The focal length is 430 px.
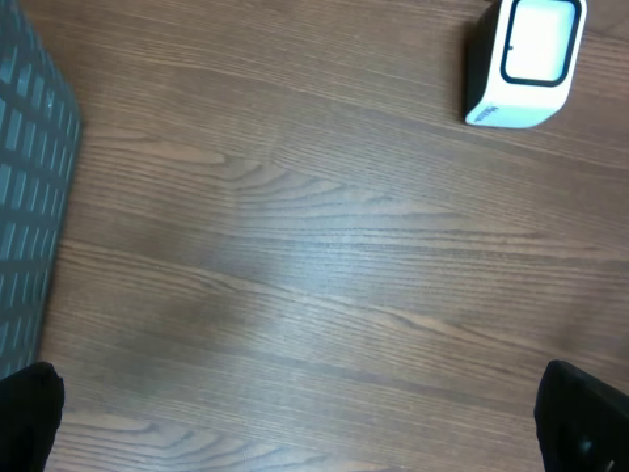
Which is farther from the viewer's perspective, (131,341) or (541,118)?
(541,118)

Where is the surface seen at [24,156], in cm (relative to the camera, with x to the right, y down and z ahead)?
(-20.3, -5.5, 28.3)

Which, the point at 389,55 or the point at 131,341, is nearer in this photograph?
the point at 131,341

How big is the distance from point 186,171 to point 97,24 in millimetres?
184

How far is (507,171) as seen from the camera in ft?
1.639

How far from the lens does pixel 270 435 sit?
0.438 m

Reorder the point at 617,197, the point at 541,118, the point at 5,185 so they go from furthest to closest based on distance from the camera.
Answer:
the point at 617,197, the point at 541,118, the point at 5,185

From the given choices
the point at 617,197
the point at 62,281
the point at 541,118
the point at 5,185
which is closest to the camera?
the point at 5,185

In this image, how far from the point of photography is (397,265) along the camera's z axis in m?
0.471

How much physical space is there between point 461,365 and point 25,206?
44.5 cm

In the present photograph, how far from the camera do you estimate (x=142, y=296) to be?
1.394 ft

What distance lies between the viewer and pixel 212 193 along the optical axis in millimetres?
443

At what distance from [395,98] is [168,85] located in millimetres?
248

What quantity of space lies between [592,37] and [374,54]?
27.2 cm

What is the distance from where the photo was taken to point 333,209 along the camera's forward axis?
46.3 cm

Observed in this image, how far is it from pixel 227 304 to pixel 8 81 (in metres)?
0.271

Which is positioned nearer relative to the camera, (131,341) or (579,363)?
(131,341)

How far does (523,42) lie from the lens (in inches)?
16.85

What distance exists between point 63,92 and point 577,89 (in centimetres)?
55.2

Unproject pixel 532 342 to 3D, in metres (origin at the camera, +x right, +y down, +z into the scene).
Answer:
(0.243, 0.120, 0.491)

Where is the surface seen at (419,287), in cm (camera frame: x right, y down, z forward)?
(11.4, 5.7, 47.3)

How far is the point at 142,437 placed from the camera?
0.417 metres

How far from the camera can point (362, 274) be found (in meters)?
0.464
